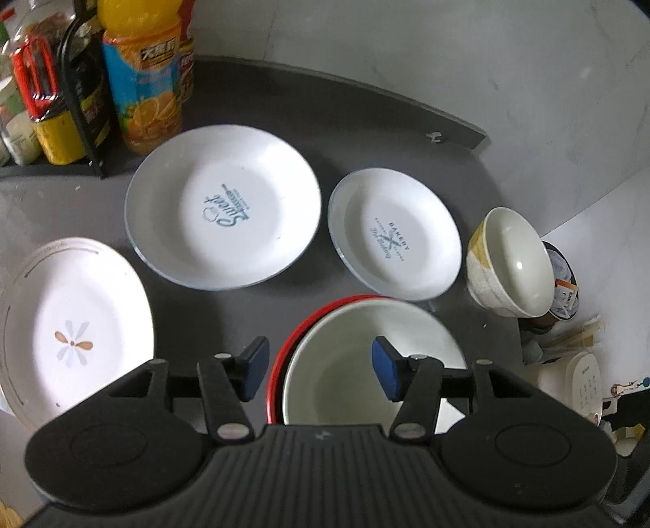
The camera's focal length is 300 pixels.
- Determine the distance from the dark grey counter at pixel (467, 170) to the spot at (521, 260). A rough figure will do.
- Approx. 19 cm.
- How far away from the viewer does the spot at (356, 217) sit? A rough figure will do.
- Approx. 35 cm.
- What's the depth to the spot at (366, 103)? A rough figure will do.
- Approx. 43 cm.
